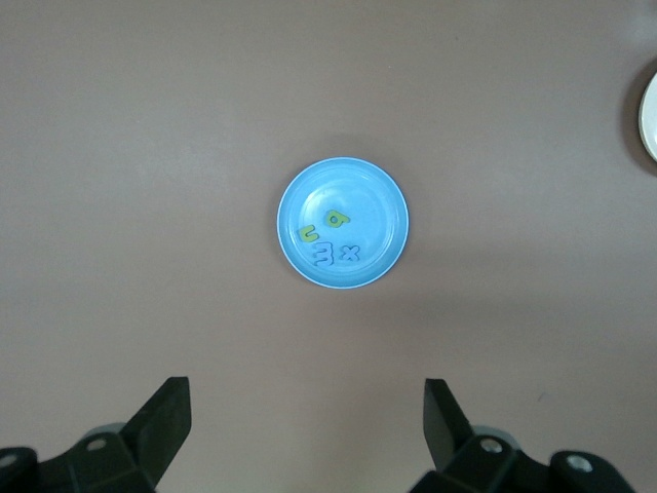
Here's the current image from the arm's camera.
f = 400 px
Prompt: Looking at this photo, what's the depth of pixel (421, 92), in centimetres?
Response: 60.8

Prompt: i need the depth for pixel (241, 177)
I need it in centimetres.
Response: 61.3

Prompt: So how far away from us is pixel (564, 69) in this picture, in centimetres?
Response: 61.2

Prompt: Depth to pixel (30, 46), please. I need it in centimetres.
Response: 57.8

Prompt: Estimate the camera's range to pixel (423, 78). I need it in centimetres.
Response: 60.6

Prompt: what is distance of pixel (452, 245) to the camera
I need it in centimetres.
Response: 63.9

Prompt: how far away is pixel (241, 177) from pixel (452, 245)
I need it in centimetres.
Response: 34.9

